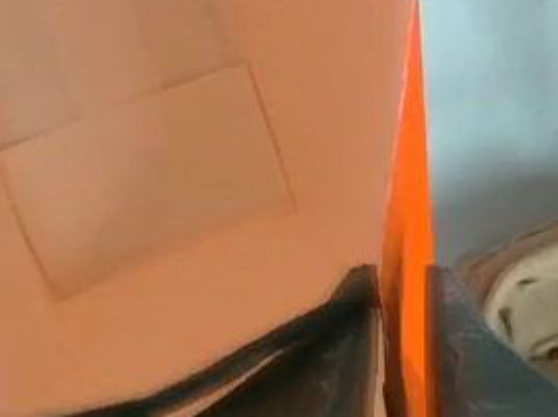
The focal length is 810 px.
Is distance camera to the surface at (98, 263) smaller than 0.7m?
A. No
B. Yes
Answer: B
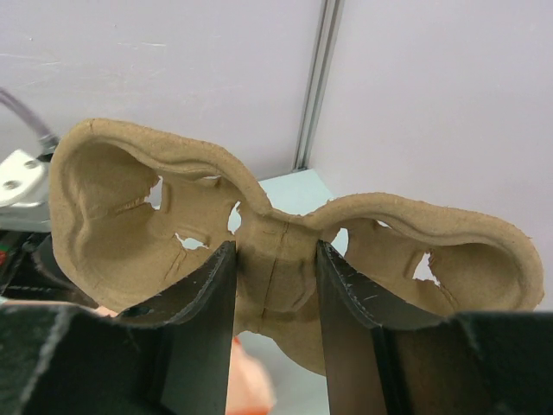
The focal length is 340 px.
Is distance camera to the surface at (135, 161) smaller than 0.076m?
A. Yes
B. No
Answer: B
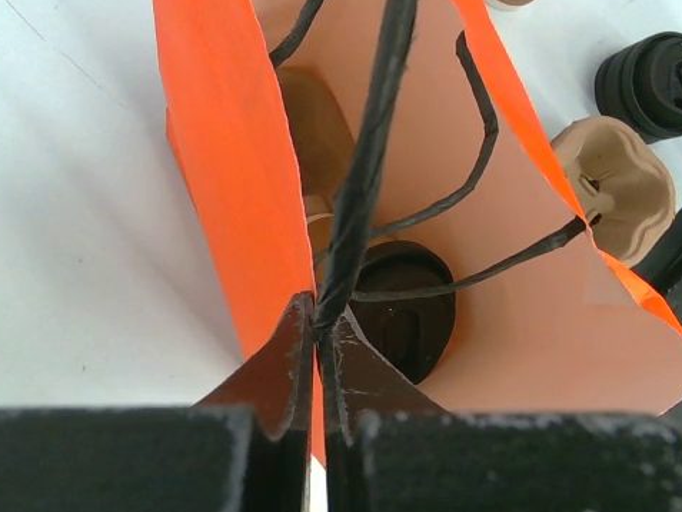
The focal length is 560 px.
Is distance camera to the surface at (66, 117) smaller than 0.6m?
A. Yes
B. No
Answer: A
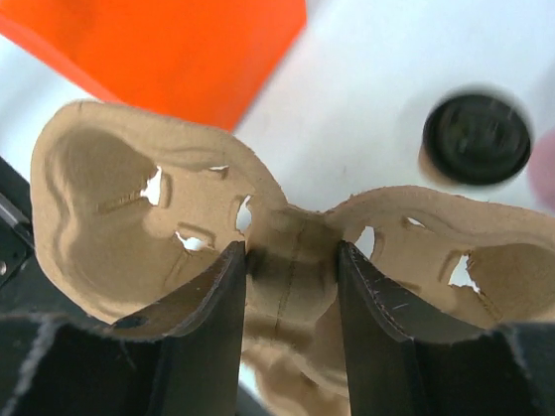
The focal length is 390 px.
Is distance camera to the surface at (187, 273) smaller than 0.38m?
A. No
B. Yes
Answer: B
